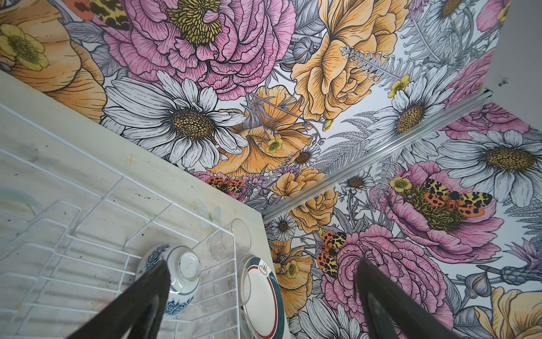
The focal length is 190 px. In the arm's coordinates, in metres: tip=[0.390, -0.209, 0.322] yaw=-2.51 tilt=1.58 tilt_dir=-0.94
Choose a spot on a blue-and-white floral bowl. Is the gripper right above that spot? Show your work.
Blue-and-white floral bowl: pixel (179, 257)
Going straight down, the gripper lands: below the image
Gap right in the image ≈ 0.074 m
Gap up in the image ≈ 0.162 m
Image right, in the arm's axes = (cos(yaw), sin(yaw)) = (cos(-2.51), sin(-2.51)) = (-0.807, -0.590)
Image up, in the arm's axes = (-sin(yaw), cos(yaw)) = (0.590, -0.807)
Move = gap right × image right + gap up × image up = 0.074 × (-0.807, -0.590) + 0.162 × (0.590, -0.807) = (0.036, -0.174) m
New position = tip + move = (0.390, -0.209) + (0.036, -0.174) = (0.426, -0.383) m
Length of the move = √(0.036² + (-0.174)²) = 0.178 m
Lined up (within 0.02 m)? 0.178 ≥ 0.02, so no
